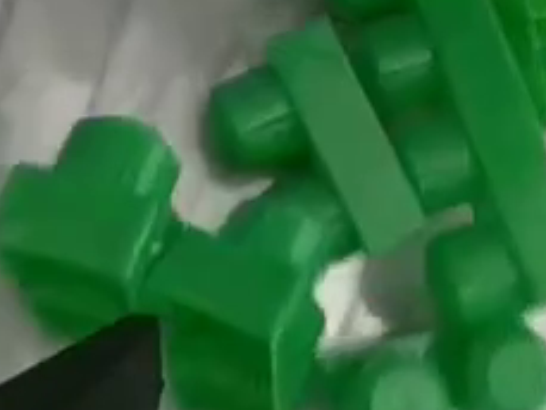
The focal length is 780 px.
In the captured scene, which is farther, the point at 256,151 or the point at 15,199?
the point at 256,151

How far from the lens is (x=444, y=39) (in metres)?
0.194

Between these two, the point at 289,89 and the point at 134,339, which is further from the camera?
the point at 289,89

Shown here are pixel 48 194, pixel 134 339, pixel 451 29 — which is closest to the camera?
pixel 134 339

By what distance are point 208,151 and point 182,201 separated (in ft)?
0.055

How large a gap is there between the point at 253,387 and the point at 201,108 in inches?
3.91

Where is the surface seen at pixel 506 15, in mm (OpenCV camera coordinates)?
(62, -50, 203)

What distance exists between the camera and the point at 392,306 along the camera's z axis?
0.227 meters

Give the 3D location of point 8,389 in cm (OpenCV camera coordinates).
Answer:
(-2.7, 1.9, 8.0)

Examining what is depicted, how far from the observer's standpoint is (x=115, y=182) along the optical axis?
16.6 centimetres

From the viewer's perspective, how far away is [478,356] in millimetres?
183

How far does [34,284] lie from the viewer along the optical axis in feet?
0.552

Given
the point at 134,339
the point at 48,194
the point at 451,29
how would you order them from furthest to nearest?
the point at 451,29 > the point at 48,194 > the point at 134,339

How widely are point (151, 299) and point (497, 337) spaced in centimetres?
8.5

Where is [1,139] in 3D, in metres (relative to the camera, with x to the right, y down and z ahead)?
(-0.075, -0.018, 0.221)

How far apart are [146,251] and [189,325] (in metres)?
0.018

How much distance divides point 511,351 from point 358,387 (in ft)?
0.125

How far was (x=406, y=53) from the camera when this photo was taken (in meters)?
0.194

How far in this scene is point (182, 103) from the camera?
0.755ft

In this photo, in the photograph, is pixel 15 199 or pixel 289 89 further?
pixel 289 89

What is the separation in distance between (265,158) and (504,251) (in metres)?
0.066

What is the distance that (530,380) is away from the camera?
0.182m

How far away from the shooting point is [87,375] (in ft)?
0.276
